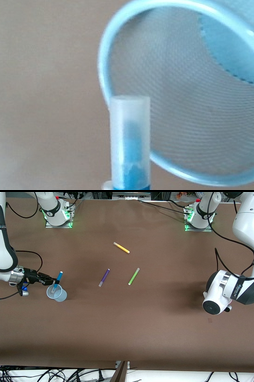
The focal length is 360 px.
Between pixel (87,85) and pixel (2,129), which is nearer the lens?
Answer: Pixel (87,85)
Estimate depth: pixel (203,60). A rough figure will do.
Answer: 9 inches
Can you tell how far pixel (66,39) is from the camera? A rough figure will do.
Answer: 13 inches
What's the distance to pixel (100,101) from the camera position? A rough figure will do.
Answer: 14 inches
Seen from the camera, which is farther off, pixel (143,142) or pixel (59,49)?
Answer: Pixel (59,49)
